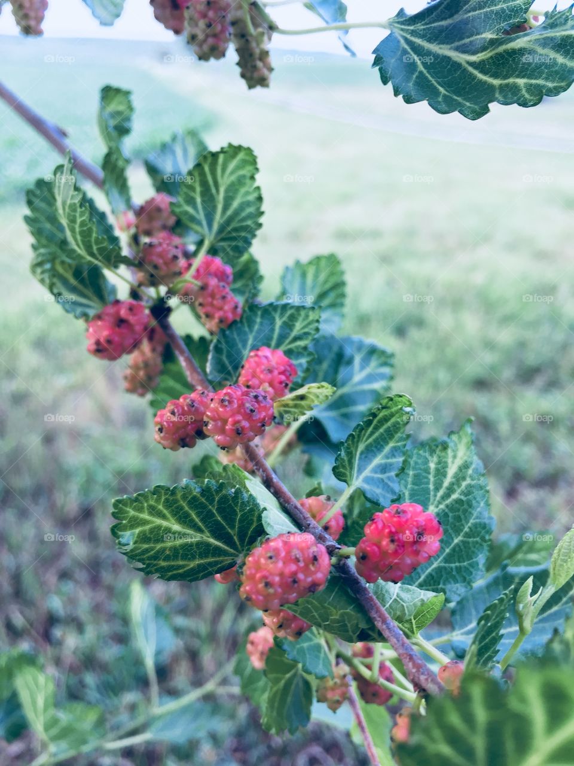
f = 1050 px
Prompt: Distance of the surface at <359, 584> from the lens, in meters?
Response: Around 0.203 meters.

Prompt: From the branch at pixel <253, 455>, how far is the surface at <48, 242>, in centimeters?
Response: Just about 7.2 centimeters.

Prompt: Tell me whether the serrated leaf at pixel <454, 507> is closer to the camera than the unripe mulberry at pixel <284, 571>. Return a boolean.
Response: false

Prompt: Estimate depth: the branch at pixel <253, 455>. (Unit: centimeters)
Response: I'd say 21.8 centimeters.

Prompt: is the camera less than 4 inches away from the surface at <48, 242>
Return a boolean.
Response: false

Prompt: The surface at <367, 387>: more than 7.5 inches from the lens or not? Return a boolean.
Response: true

